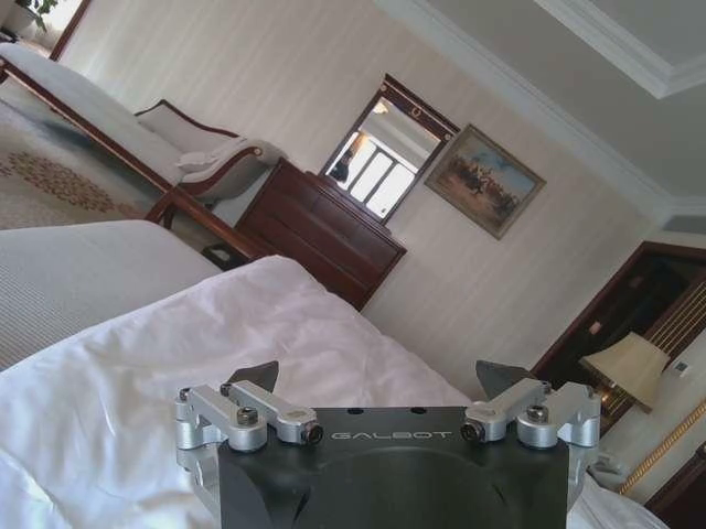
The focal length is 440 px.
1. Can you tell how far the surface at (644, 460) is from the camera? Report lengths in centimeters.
About 229.0cm
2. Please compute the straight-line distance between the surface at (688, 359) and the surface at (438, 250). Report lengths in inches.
About 73.7in
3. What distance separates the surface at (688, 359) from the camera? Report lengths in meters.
About 2.469m
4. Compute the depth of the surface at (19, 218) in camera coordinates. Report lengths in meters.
About 1.967m
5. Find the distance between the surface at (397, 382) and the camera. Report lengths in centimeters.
About 136.1cm
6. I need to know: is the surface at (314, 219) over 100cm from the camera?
Yes
